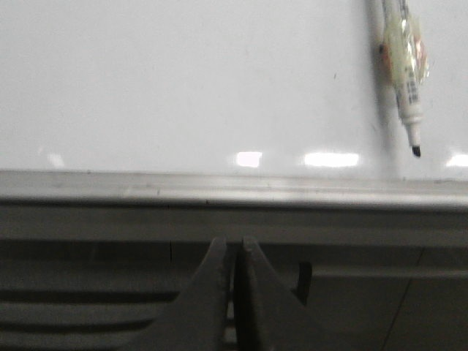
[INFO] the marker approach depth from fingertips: 144 mm.
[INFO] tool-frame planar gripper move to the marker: Right by 113 mm / up by 53 mm.
